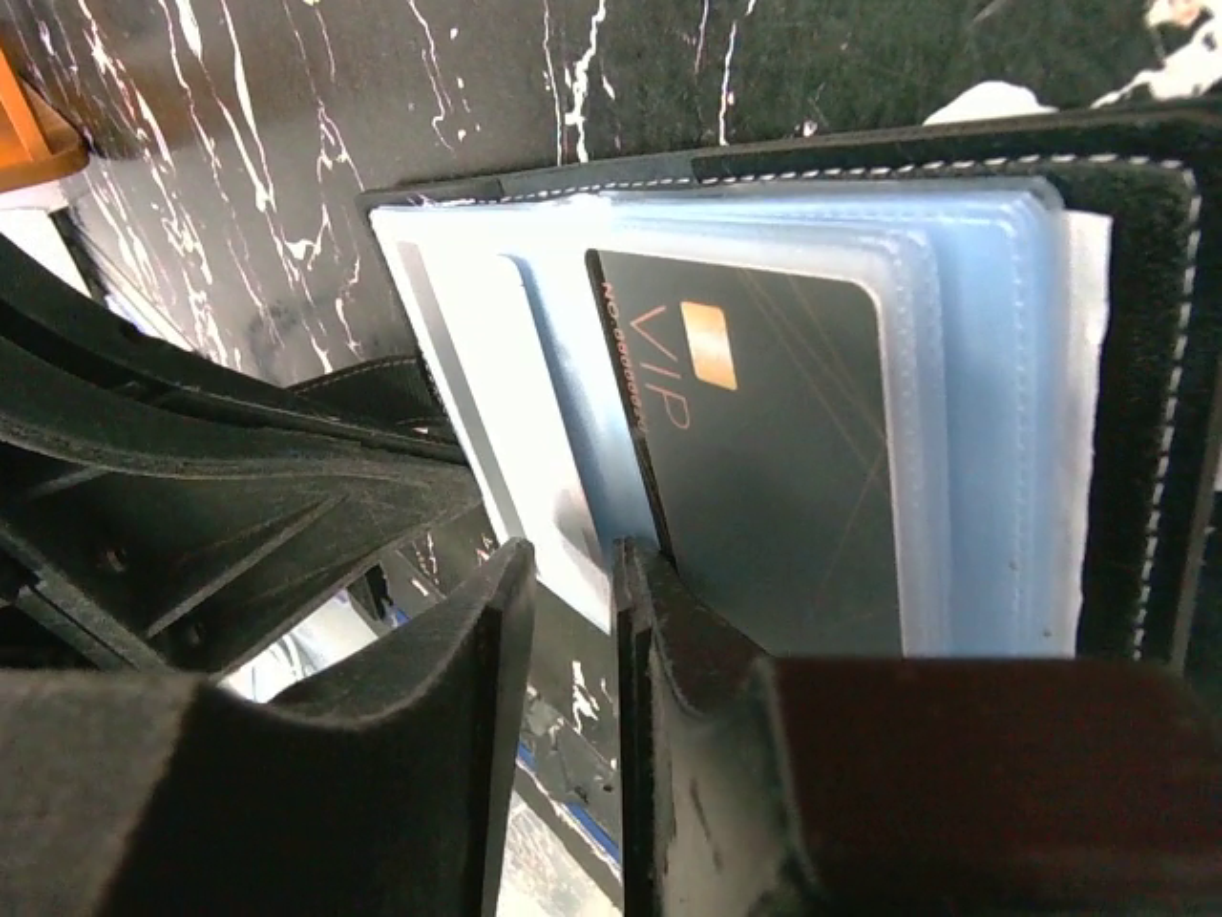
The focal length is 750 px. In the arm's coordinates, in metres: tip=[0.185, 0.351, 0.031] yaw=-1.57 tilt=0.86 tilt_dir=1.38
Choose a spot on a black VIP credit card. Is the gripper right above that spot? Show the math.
Black VIP credit card: at (749, 371)
Where the gripper would land: (593, 536)
Error right in the picture ≈ 0.032 m
Error up in the picture ≈ 0.058 m
Picture right, in the arm's axes = (cos(yaw), sin(yaw)) = (cos(-1.57), sin(-1.57)) = (0.001, -1.000)
Picture up, in the arm's axes = (-sin(yaw), cos(yaw)) = (1.000, 0.001)
Move = error right · picture right + error up · picture up = 0.032 · (0.001, -1.000) + 0.058 · (1.000, 0.001) = (0.058, -0.032) m
Target = tip + move = (0.185, 0.351) + (0.058, -0.032) = (0.243, 0.319) m
Distance to move = √(0.058² + (-0.032)²) = 0.066 m
Lined up (within 0.02 m)? 0.066 ≥ 0.02, so no
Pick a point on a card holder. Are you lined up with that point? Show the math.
Card holder: at (1135, 167)
Where the gripper would land: (593, 536)
Error right in the picture ≈ 0.060 m
Error up in the picture ≈ 0.090 m
Picture right, in the arm's axes = (cos(yaw), sin(yaw)) = (cos(-1.57), sin(-1.57)) = (0.001, -1.000)
Picture up, in the arm's axes = (-sin(yaw), cos(yaw)) = (1.000, 0.001)
Move = error right · picture right + error up · picture up = 0.060 · (0.001, -1.000) + 0.090 · (1.000, 0.001) = (0.090, -0.060) m
Target = tip + move = (0.185, 0.351) + (0.090, -0.060) = (0.275, 0.291) m
Distance to move = √(0.090² + (-0.060)²) = 0.108 m
Lined up (within 0.02 m)? 0.108 ≥ 0.02, so no
